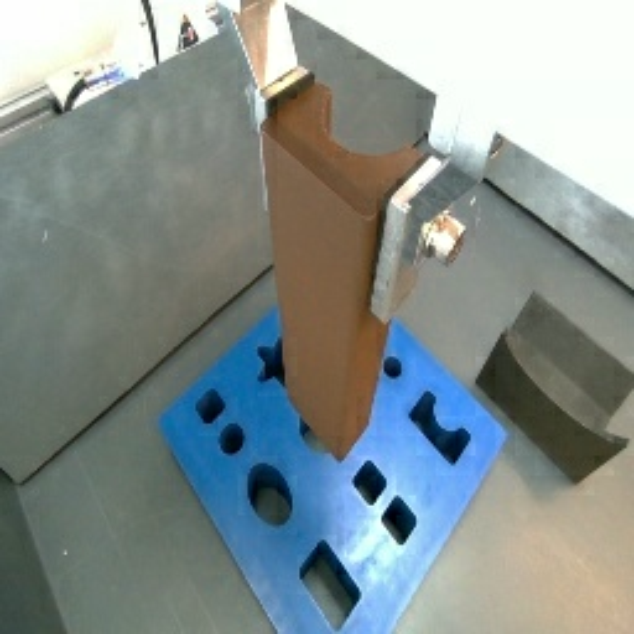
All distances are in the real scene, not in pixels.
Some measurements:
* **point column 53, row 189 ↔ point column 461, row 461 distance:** 40.1 cm.
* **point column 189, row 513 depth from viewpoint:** 36.4 cm.
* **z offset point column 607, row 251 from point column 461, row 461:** 16.1 cm.
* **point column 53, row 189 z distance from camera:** 33.6 cm.
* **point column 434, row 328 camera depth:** 46.4 cm.
